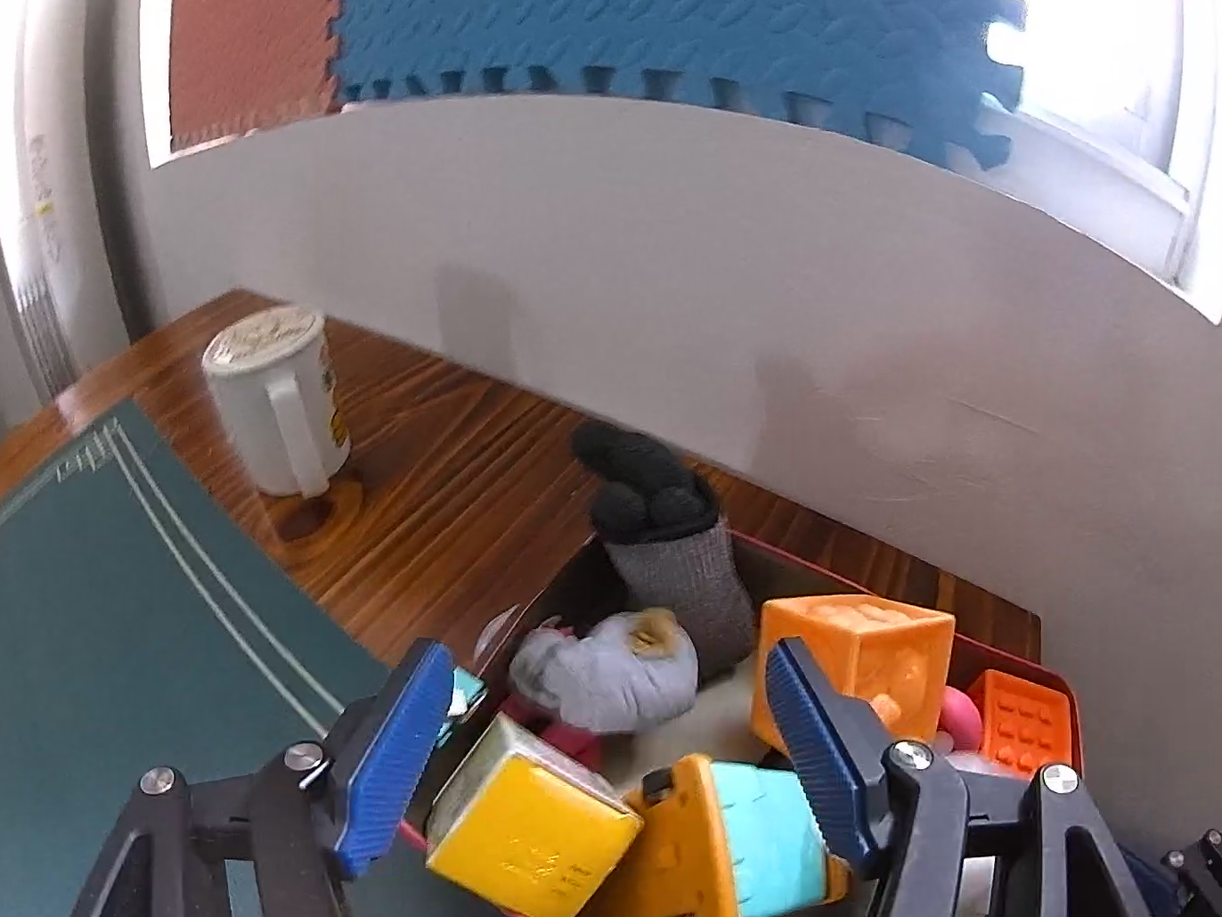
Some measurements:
### If the screen darkens row by row starting at the bottom, which of the yellow block @ (x=530, y=828) or the orange cube @ (x=859, y=659) goes dark first?
The yellow block.

### Which border of the frame, right or left, lies furthest from the red container @ (x=1062, y=681)?
Left.

### Someone behind the camera is looking at the white mug. Which way should they turn their head to see the rolled grey sock @ (x=610, y=672), right or left?
Right.

### Hit the orange cube @ (x=859, y=659) sideways toward the farthest side edge of the frame. Which way is that, right or left?
Left.

### Pushing a blind up over this picture from the bottom, which disappears first: the yellow block @ (x=530, y=828) or the rolled grey sock @ (x=610, y=672)?
The yellow block.

### Pushed sideways the long way to the frame's border, which border does the orange cube @ (x=859, y=659) hit, right or left?
Left.

